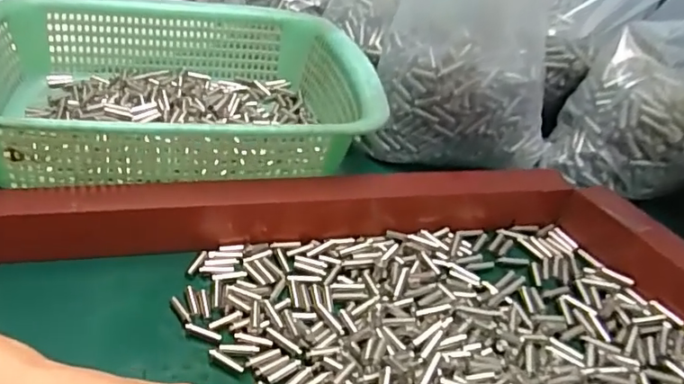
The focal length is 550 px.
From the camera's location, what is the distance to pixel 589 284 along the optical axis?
0.375 meters

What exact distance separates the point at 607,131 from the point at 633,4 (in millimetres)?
96

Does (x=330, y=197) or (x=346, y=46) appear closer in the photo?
(x=330, y=197)

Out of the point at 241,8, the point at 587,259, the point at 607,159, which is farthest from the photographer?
the point at 241,8

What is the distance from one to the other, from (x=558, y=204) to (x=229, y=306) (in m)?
0.243

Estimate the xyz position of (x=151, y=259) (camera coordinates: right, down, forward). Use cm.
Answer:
(-12.0, 4.3, 33.0)

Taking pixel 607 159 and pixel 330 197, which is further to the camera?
pixel 607 159

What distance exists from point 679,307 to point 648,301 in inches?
0.64

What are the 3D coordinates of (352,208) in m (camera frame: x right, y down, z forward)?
(0.005, 0.011, 0.359)

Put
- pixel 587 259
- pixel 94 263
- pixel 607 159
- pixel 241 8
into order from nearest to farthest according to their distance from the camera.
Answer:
pixel 94 263 → pixel 587 259 → pixel 607 159 → pixel 241 8

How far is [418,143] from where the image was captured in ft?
1.450

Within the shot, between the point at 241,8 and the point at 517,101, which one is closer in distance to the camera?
the point at 517,101

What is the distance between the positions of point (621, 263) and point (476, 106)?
14.1cm

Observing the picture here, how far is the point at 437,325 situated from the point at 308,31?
306mm

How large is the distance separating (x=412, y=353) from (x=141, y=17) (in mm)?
367

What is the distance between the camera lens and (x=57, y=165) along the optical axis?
320 millimetres

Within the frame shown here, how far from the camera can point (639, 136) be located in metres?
0.421

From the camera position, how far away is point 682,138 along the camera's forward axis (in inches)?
16.21

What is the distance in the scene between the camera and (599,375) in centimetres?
31.1

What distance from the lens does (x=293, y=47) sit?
1.685 ft

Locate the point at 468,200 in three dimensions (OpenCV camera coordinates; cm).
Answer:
(8.5, 0.7, 39.7)

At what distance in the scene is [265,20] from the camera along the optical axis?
0.505m

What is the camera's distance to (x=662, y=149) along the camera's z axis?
42.0 centimetres
